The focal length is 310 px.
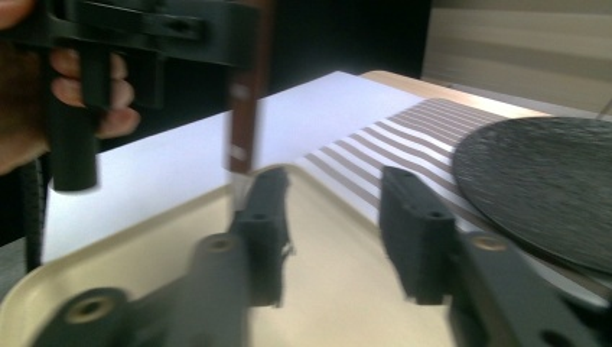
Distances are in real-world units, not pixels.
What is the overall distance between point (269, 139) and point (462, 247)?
1.196ft

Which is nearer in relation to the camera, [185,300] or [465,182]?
[185,300]

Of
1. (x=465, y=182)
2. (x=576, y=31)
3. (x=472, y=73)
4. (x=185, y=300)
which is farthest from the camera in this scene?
(x=472, y=73)

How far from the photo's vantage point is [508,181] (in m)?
0.280

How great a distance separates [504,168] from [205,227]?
285 mm

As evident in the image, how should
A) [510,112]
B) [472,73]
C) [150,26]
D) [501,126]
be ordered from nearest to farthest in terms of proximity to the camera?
[150,26]
[501,126]
[510,112]
[472,73]

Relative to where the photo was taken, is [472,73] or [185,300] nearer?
[185,300]

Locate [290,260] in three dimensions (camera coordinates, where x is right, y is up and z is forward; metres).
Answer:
(-0.011, -0.069, 0.247)

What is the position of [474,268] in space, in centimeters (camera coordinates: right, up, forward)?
(3.4, -1.9, 6.4)

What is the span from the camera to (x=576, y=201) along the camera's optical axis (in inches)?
9.90

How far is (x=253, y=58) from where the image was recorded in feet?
0.414

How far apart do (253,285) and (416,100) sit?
44.4 cm

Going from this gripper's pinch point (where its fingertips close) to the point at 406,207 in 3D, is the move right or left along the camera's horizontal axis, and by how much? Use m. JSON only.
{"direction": "right", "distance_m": 0.017}

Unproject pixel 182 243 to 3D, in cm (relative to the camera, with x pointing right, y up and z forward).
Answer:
(-10.9, -6.2, 27.7)

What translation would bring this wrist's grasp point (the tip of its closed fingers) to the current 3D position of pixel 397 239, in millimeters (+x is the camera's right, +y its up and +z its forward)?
(17, -12, -24)

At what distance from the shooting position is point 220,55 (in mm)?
123

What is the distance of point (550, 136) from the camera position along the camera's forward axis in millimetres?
316

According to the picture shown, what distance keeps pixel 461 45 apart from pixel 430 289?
157.5 cm

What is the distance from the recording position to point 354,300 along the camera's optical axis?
21.3 centimetres

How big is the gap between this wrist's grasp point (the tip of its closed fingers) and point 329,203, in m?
0.183

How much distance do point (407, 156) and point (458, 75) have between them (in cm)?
132.6

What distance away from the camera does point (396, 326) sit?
19.4 cm

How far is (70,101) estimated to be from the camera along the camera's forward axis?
0.184 meters

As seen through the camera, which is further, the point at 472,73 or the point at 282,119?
the point at 472,73

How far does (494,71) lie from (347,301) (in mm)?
1452

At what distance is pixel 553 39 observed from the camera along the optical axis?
3.729ft

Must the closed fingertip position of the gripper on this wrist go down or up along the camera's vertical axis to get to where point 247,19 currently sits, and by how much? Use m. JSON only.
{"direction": "up", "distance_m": 0.065}
